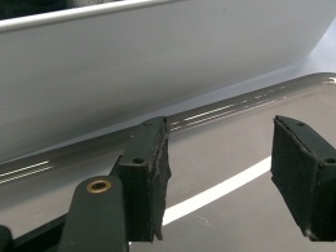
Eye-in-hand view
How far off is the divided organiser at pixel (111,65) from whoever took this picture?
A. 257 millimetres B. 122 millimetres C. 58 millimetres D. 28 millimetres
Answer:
B
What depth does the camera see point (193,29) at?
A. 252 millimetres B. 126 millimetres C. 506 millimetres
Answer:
B
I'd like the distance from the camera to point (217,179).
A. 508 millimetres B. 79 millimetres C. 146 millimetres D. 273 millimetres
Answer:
C
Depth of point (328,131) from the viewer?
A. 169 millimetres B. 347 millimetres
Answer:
A
